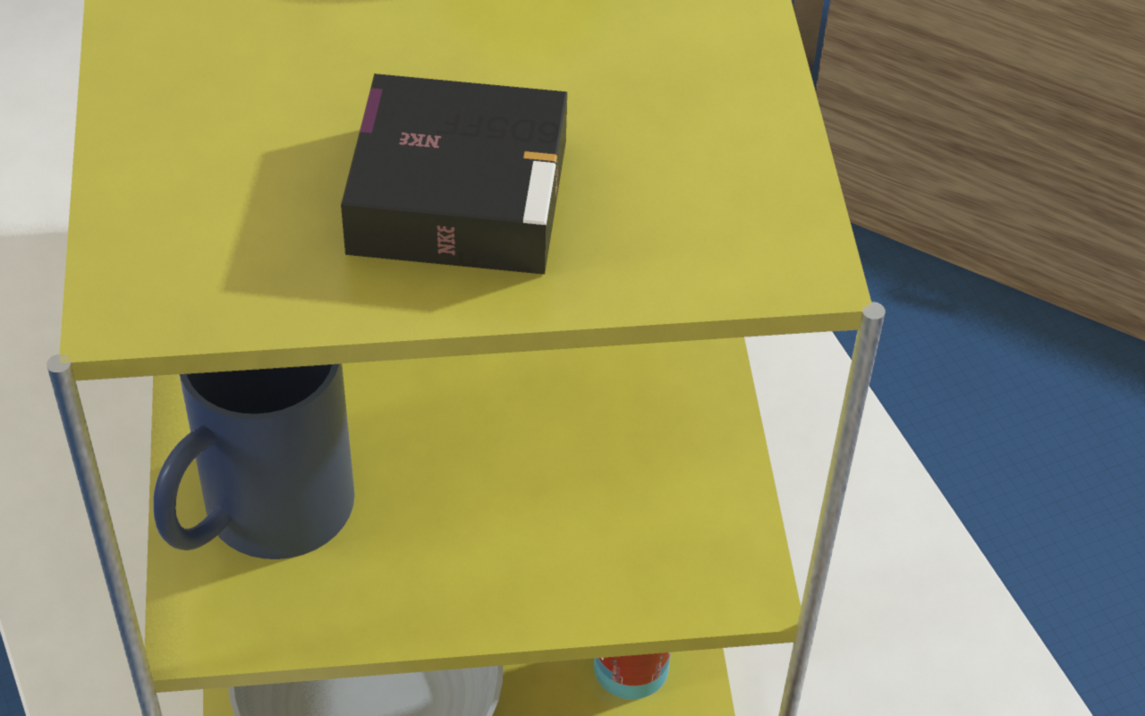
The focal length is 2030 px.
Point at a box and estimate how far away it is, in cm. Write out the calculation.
Position in the image: (455, 174)
Opposite edges: (351, 162), (558, 183)
Apparent span = sqrt((558 - 351)^2 + (183 - 162)^2) = 208 px
True span: about 7.9 cm
Depth = focal length * true span / apparent span = 2030 * 7.9 / 208 = 77.1 cm
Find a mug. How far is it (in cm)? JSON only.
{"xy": [262, 461], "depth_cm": 89.8}
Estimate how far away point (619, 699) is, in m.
1.171
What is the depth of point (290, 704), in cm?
115.7
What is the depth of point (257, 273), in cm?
77.1
